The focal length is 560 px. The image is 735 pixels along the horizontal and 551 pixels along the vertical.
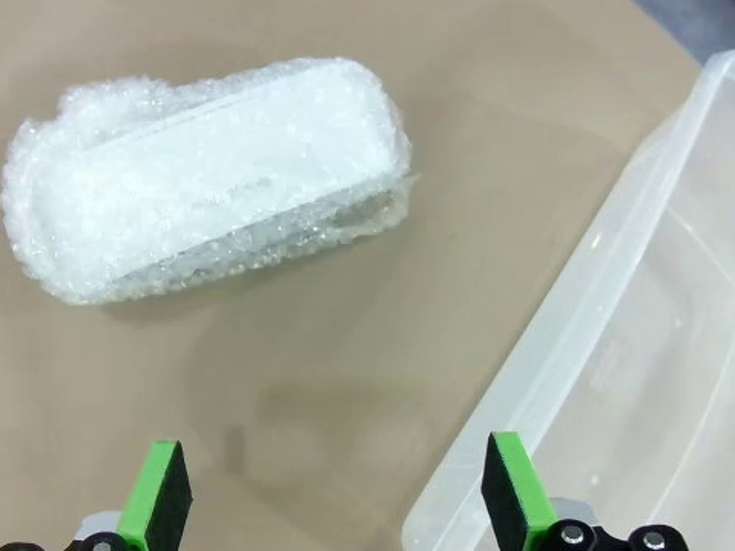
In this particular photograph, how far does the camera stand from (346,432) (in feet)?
0.855

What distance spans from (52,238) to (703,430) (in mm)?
374

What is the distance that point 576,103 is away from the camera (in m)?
0.327

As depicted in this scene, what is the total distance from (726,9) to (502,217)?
209.0 cm

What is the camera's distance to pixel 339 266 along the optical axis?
0.274 metres

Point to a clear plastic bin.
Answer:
(665, 358)

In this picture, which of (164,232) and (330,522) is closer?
(164,232)

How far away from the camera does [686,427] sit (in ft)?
1.011

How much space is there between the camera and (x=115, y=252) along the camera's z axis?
176 millimetres

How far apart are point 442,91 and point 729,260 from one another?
9.04 inches

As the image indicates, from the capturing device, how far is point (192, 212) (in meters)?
0.184

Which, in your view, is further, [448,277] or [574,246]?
[574,246]

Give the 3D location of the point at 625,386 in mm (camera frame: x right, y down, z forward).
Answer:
(153, 64, 302)

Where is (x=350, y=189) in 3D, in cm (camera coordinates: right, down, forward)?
(-0.6, -3.2, 20.7)

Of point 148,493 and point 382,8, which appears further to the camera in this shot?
point 382,8

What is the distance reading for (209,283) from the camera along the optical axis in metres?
0.258

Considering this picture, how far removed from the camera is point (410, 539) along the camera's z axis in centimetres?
23.9

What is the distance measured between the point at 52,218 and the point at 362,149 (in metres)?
0.114
